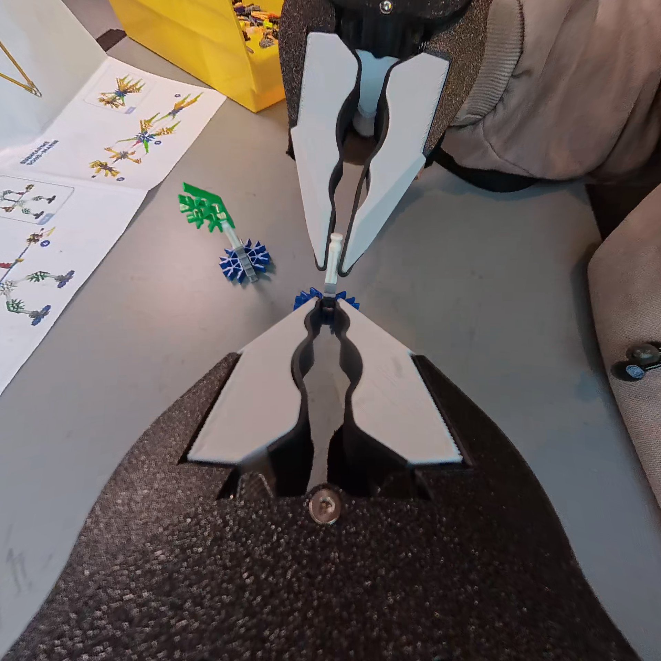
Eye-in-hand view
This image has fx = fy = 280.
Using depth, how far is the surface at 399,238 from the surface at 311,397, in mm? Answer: Approximately 152 millimeters.
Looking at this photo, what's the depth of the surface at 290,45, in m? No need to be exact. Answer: Somewhere near 0.12 meters.
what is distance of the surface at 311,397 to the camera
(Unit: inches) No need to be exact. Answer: Somewhere near 7 inches.
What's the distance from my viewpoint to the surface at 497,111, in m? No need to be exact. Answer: It's roughly 0.23 meters from the lens.
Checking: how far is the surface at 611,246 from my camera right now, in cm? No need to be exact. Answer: The camera is 20 centimeters from the surface at 611,246.
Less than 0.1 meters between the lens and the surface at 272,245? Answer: no
